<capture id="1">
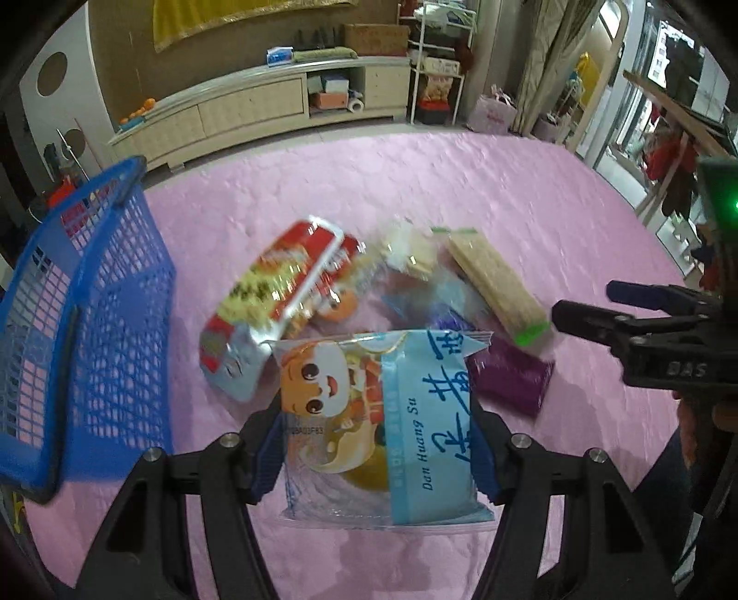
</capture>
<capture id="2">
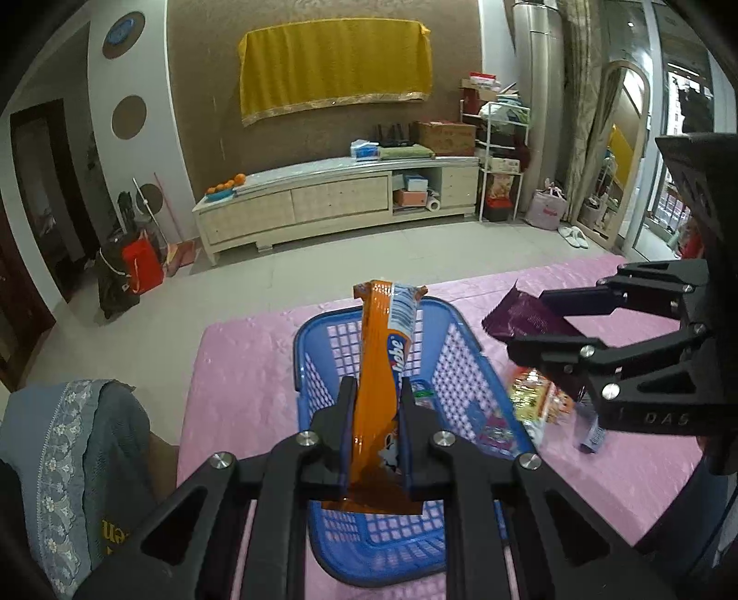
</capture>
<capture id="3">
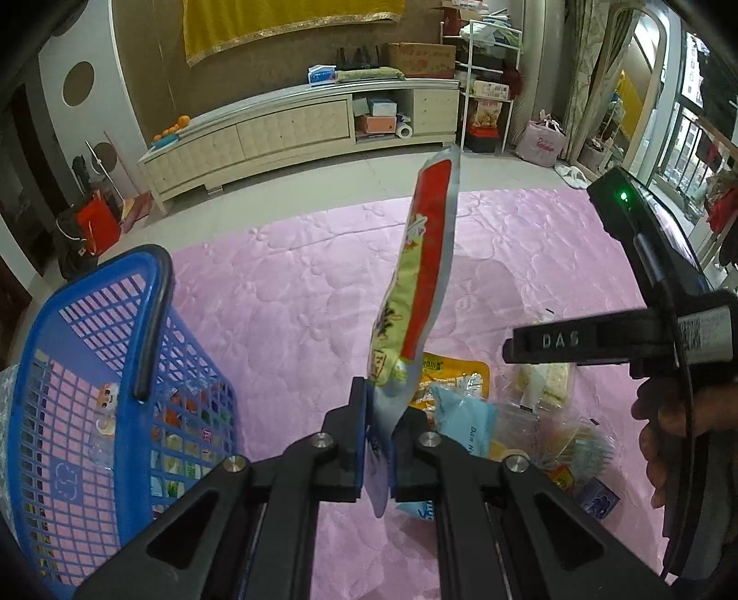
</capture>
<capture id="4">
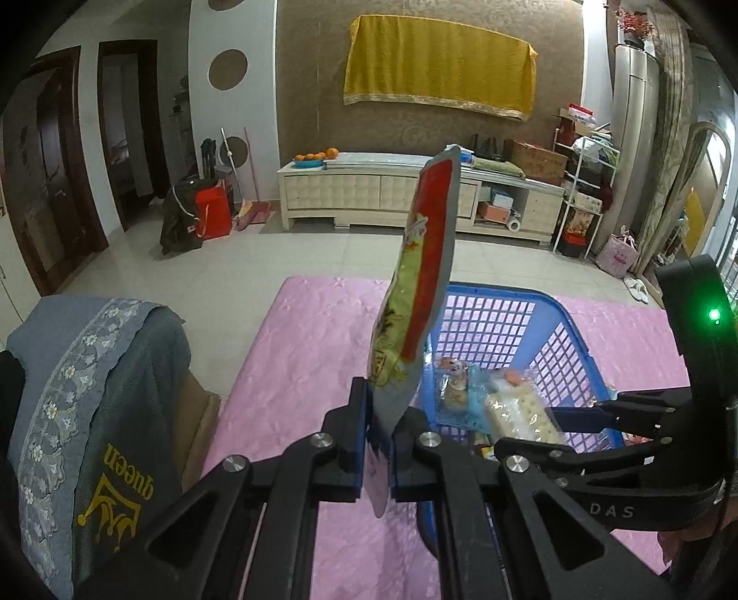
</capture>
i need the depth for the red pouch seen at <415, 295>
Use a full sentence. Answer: The camera depth at the red pouch seen at <415, 295> is 86 millimeters.
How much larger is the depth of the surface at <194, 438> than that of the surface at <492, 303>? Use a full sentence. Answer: The distance from the camera to the surface at <194, 438> minus the distance to the surface at <492, 303> comes out to 238 millimeters.
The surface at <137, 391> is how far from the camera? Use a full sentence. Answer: From the lens, the surface at <137, 391> is about 350 millimeters away.
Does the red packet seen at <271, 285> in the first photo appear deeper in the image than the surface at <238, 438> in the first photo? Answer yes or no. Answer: Yes
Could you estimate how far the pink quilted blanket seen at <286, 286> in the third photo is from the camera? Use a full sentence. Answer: The camera is separated from the pink quilted blanket seen at <286, 286> in the third photo by 263 millimeters.
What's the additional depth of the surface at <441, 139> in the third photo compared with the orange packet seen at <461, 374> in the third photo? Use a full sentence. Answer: With the orange packet seen at <461, 374> in the third photo set to zero depth, the surface at <441, 139> in the third photo sits at 1159 millimeters.
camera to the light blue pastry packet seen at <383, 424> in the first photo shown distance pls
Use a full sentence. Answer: The light blue pastry packet seen at <383, 424> in the first photo shown lies at roughly 90 millimeters from the camera.
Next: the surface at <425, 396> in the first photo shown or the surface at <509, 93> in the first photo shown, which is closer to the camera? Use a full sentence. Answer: Comparing the surface at <425, 396> in the first photo shown and the surface at <509, 93> in the first photo shown, the smaller distance from the camera belongs to the surface at <425, 396> in the first photo shown.
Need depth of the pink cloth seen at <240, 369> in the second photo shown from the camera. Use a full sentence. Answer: The camera is separated from the pink cloth seen at <240, 369> in the second photo shown by 414 millimeters.
